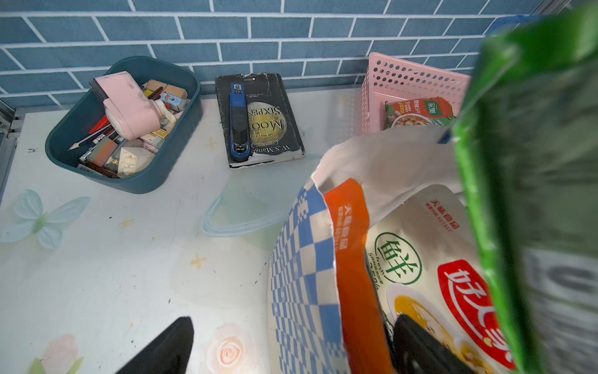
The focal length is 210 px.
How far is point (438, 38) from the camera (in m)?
0.502
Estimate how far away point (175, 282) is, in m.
0.315
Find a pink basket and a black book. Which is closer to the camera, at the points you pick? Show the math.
Pink basket: at (397, 79), depth ≈ 49.9 cm
Black book: at (275, 138), depth ≈ 41.5 cm
Compare the depths: 41.5 < 49.9
Closer: black book
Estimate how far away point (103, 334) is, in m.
0.281
